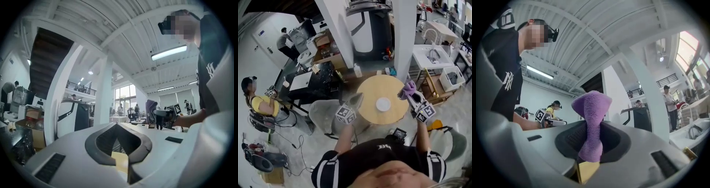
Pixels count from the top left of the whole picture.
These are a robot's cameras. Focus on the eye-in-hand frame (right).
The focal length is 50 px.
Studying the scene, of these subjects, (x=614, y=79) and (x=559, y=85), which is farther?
(x=559, y=85)

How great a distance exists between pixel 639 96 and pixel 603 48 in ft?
16.54

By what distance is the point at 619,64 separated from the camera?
139.07 inches

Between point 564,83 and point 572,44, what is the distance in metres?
1.99

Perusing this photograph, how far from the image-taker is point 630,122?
3.275 ft

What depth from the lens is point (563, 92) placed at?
303.0 centimetres

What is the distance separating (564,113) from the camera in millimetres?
2919

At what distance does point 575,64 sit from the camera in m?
1.75

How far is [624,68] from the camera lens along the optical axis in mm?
3817

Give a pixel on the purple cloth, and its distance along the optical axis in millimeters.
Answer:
(590, 124), 94 millimeters

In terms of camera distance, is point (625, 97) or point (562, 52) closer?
point (562, 52)

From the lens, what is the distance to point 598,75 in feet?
6.63

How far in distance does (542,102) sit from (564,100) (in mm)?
1276

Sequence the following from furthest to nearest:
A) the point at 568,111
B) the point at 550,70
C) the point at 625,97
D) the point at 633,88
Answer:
the point at 633,88 → the point at 568,111 → the point at 625,97 → the point at 550,70

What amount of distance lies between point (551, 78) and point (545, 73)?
30.4cm

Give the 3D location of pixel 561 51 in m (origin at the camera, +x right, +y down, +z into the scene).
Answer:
(-0.924, -1.210, 1.257)

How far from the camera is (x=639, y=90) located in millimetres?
4673

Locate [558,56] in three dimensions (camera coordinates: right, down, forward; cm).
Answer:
(-109.5, -115.1, 139.5)
